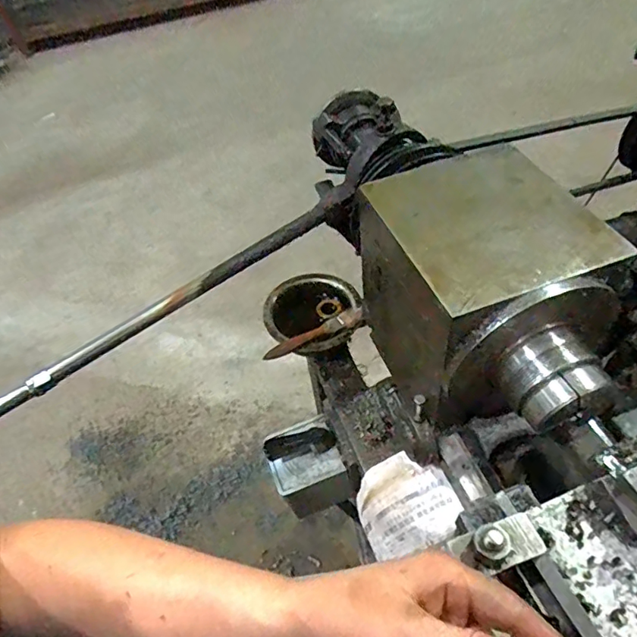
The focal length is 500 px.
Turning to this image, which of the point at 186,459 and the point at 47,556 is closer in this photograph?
the point at 47,556

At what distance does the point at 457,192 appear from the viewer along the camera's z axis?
42.7 centimetres

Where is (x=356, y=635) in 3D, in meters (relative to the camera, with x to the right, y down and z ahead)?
(0.017, 0.139, 0.217)

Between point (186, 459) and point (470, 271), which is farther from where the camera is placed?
point (186, 459)

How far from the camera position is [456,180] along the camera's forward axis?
43.9 centimetres

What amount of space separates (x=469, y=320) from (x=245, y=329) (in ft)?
4.636

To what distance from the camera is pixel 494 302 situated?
13.69 inches

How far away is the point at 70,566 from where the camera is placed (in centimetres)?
28.4

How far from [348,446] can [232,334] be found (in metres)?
1.139

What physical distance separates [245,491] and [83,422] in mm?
581

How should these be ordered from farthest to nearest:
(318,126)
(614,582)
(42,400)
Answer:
(42,400), (318,126), (614,582)

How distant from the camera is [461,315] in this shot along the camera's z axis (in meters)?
0.345

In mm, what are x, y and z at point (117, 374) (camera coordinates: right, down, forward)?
(-673, 190, 1665)

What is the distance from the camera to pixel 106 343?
49.4cm

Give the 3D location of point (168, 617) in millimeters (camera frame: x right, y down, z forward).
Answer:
(-80, 160, 266)

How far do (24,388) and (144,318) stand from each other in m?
0.127

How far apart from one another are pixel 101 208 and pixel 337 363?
6.860 feet

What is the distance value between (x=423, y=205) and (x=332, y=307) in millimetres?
313

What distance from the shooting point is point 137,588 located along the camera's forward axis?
27.7cm

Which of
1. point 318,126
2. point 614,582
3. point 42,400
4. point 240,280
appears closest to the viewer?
point 614,582

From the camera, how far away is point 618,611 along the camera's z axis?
0.307 m

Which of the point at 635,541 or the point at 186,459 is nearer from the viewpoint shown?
the point at 635,541

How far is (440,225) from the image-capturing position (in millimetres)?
404
